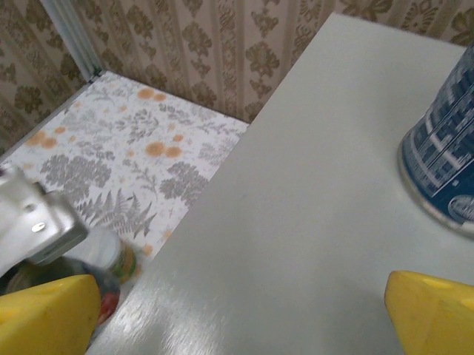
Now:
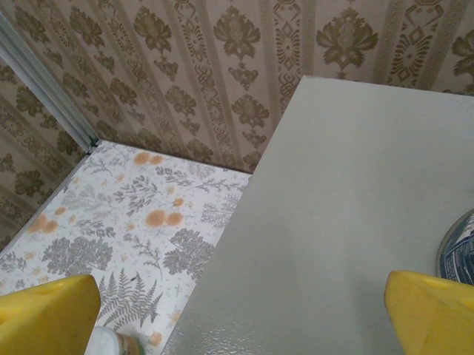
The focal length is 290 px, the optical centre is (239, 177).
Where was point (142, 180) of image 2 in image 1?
[145, 113]
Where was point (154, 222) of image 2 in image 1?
[153, 152]
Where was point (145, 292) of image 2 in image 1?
[140, 211]
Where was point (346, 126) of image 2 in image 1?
[363, 51]
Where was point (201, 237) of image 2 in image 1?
[196, 171]
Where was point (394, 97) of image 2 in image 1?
[402, 37]
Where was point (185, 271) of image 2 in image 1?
[179, 197]
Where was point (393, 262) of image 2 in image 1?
[385, 136]
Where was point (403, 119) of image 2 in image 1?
[406, 52]
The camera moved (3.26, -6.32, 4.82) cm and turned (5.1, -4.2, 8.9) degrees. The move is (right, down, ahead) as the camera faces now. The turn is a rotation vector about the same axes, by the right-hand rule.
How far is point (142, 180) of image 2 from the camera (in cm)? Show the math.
In image 1: (145, 113)
Lens distortion: small
With the camera's turn undone = (145, 113) rotated by (-5.1, 4.2, -8.9) degrees = (163, 154)
Shift in y = 154 - 180 = -26 px
Pixels from centre = 154 - 177 = -23 px
Depth = (focal length × move down - pixels from centre × move ahead) / shift = (290 × (-6.32) - (-23) × 4.82) / (-26) = (-1832.8 - (-110.86)) / (-26) = -1721.94 / (-26) = 66.2 cm
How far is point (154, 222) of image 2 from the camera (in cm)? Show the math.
In image 1: (153, 152)
Lens distortion: small
With the camera's turn undone = (153, 152) rotated by (-5.1, 4.2, -8.9) degrees = (175, 190)
Shift in y = 190 - 222 = -32 px
Pixels from centre = 190 - 177 = 13 px
Depth = (focal length × move down - pixels from centre × move ahead) / shift = (290 × (-6.32) - 13 × 4.82) / (-32) = (-1832.8 - 62.66) / (-32) = -1895.46 / (-32) = 59.2 cm
